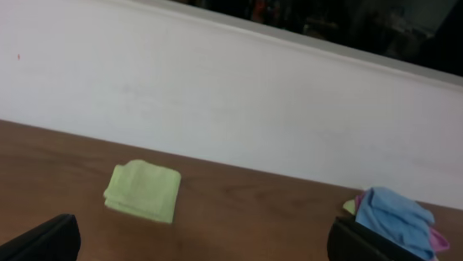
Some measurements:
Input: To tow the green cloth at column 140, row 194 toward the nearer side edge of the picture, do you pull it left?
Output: yes
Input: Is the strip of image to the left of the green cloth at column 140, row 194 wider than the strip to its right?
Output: no
